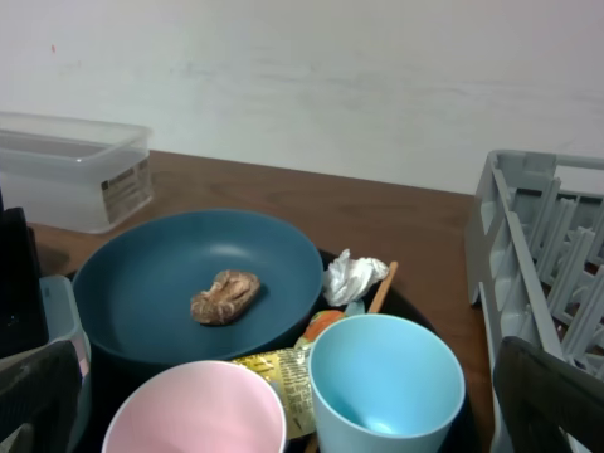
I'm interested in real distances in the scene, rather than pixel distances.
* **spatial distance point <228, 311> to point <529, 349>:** 27.4 centimetres
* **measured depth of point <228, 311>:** 33.5 centimetres
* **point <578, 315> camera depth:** 29.9 centimetres
